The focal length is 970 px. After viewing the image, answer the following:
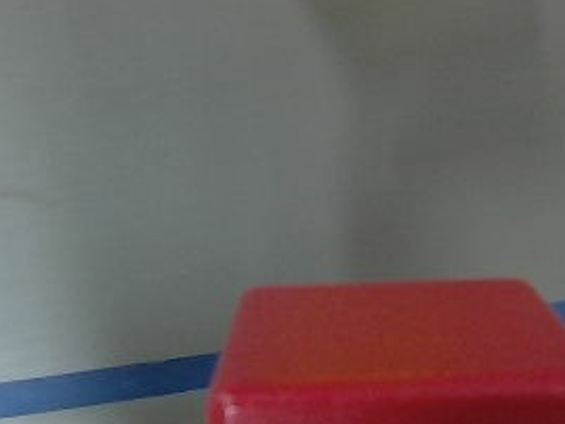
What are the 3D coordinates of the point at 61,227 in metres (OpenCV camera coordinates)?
(-0.058, 0.004, 0.260)

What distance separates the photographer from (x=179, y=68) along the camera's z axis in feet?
0.833

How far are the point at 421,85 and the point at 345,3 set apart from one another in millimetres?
29

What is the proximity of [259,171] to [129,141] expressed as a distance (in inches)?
1.37

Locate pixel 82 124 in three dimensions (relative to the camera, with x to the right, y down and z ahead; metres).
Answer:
(-0.052, -0.023, 0.257)

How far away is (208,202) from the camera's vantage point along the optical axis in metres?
0.258

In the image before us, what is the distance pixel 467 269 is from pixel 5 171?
12.5 cm

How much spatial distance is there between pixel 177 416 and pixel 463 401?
163 mm

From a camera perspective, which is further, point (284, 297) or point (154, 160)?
point (154, 160)

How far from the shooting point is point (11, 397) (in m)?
0.267

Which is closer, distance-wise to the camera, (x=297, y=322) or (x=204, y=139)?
(x=297, y=322)

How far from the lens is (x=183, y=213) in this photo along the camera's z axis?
25.9 cm

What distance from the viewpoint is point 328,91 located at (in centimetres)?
25.4

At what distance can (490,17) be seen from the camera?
250 millimetres

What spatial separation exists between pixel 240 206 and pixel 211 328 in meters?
0.034

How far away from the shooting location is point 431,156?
255mm

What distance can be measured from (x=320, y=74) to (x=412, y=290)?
0.108m

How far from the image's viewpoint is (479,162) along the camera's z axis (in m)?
0.255

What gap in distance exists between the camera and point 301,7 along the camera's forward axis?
0.823 ft

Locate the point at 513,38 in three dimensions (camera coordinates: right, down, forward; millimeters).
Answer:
(60, -45, 250)
